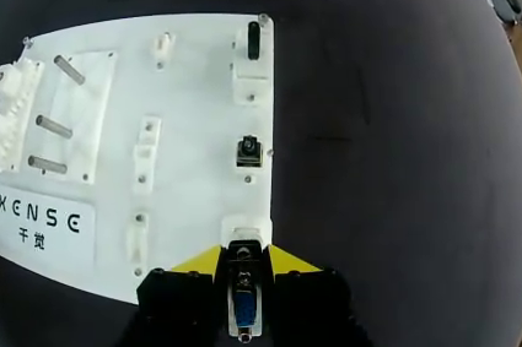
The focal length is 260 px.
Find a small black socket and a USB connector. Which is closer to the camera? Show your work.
Small black socket: at (248, 151), depth ≈ 16.8 cm
USB connector: at (243, 301), depth ≈ 9.8 cm
Compare the depths: 9.8 < 16.8
Closer: USB connector
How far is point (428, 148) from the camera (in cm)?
20.9
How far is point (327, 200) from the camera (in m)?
0.194
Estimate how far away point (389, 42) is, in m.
0.230
